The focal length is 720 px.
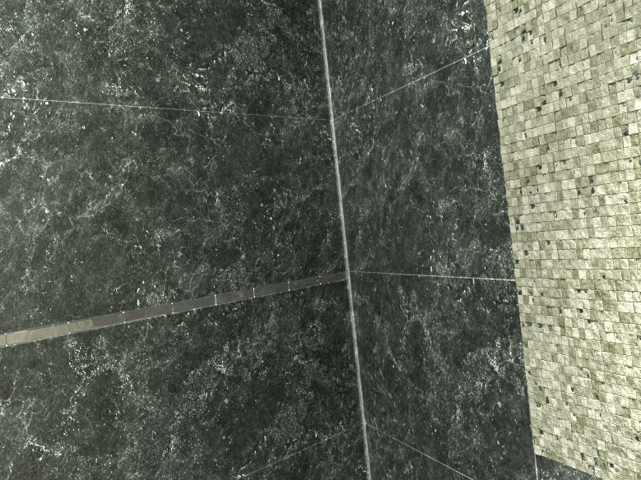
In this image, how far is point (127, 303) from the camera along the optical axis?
1.98 m

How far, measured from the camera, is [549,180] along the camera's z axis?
4.83 feet

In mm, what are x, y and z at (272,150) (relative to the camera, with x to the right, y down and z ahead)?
(-153, -293, 2381)

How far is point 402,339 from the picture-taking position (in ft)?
7.35

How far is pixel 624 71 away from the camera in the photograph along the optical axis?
123 centimetres

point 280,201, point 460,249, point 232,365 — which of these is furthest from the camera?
point 280,201

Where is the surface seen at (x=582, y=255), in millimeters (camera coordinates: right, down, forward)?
(526, 31, 1395)

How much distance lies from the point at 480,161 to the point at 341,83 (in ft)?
2.96

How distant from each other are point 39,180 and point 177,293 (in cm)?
48

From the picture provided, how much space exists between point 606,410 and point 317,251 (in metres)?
1.30

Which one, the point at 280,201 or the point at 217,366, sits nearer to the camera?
the point at 217,366

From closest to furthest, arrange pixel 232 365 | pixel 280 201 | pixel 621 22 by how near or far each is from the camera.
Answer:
1. pixel 621 22
2. pixel 232 365
3. pixel 280 201

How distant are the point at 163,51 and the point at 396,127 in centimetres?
70

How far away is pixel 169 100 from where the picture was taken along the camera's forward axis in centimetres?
211

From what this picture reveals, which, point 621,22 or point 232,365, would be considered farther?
point 232,365

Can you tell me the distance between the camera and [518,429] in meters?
1.69

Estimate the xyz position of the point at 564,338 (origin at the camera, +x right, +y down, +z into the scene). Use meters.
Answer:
(0.51, 0.21, 1.48)

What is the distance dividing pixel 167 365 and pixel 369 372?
2.50 ft

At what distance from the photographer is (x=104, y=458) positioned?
6.26 ft

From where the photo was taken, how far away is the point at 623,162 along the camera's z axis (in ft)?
4.14

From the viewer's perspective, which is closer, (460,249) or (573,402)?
(573,402)

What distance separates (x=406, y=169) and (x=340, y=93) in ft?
1.79

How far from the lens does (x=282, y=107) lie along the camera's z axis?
243cm
